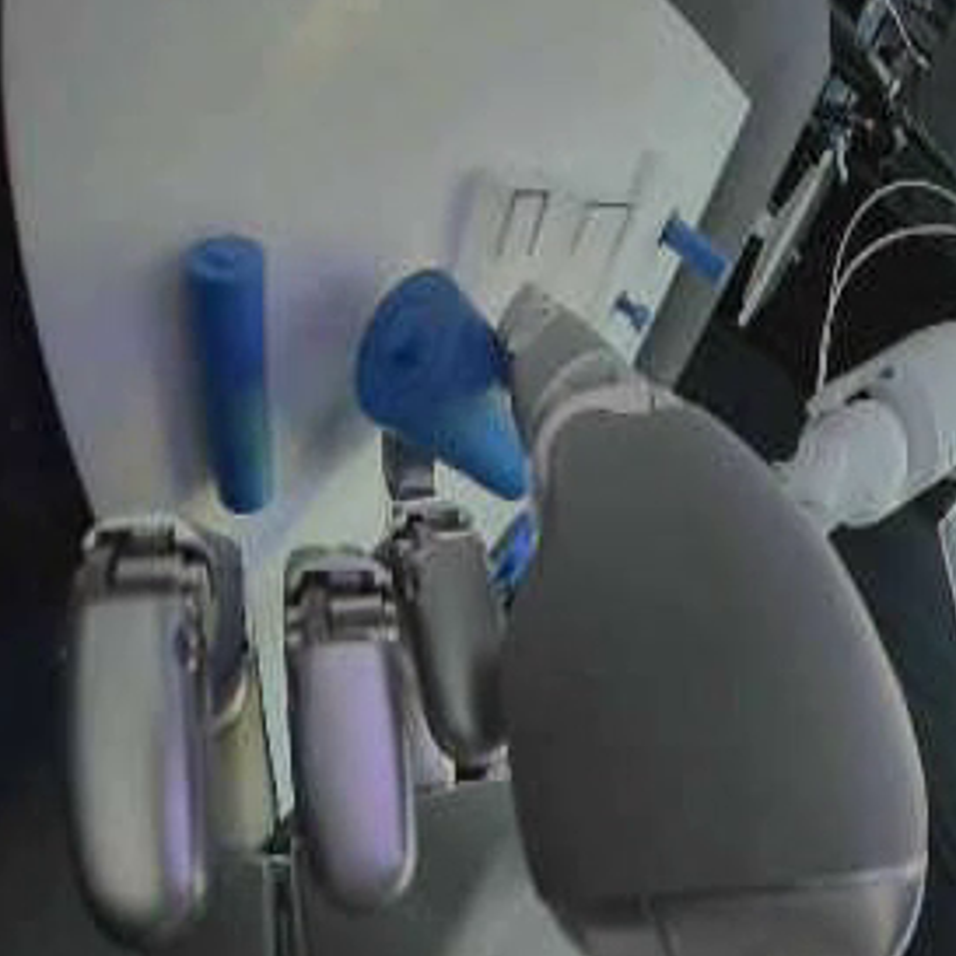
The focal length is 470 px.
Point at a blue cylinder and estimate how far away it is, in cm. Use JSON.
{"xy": [229, 365], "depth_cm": 7.4}
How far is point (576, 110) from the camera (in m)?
0.14
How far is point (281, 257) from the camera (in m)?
0.09
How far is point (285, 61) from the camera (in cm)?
6.4
